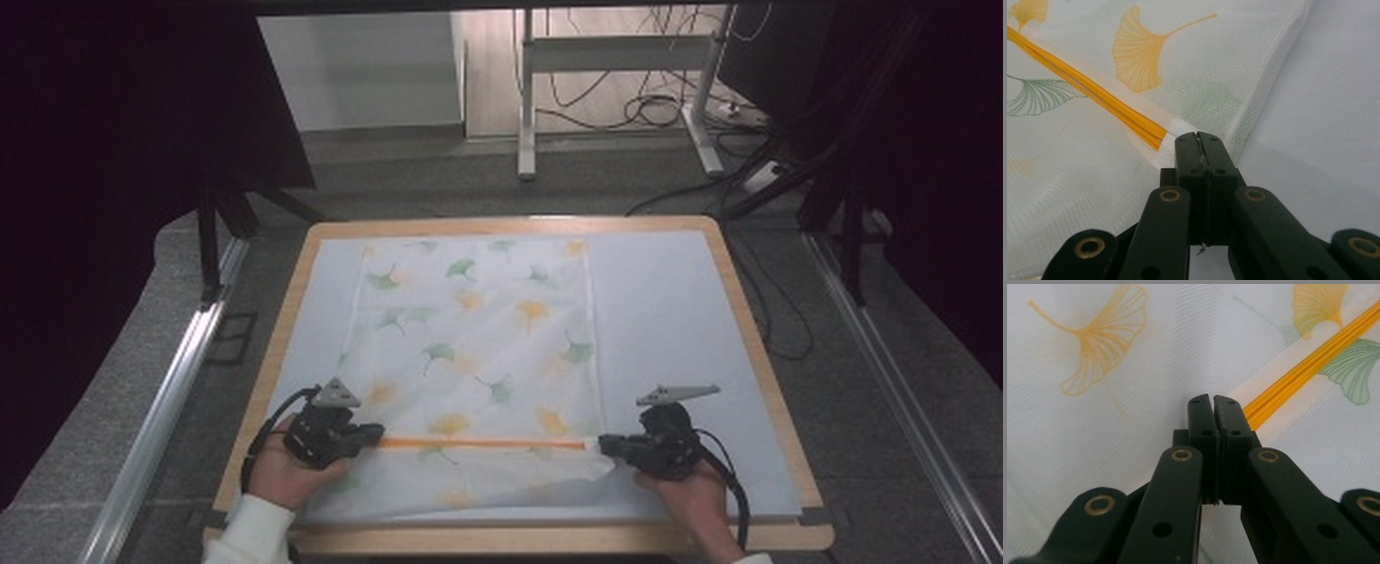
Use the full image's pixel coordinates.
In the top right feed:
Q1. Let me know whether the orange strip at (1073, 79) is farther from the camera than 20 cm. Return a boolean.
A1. false

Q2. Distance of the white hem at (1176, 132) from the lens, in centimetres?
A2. around 10.7 cm

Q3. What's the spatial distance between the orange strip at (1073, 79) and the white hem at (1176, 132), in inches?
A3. around 3.7 in

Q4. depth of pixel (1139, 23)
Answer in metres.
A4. around 0.158 m

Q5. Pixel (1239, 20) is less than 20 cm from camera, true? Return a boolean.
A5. true

